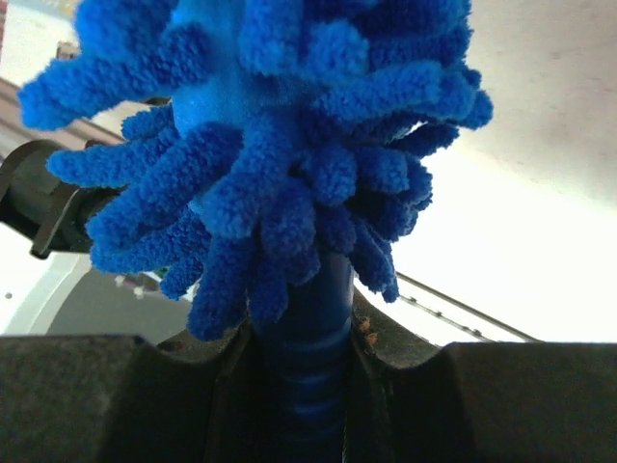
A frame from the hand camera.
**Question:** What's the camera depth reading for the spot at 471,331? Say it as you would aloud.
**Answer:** Thirteen inches

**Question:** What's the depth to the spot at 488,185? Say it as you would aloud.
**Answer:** Twelve inches

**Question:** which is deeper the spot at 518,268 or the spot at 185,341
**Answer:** The spot at 518,268

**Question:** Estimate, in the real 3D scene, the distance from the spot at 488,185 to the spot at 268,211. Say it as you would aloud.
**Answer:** Twelve inches

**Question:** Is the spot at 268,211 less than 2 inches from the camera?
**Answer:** No

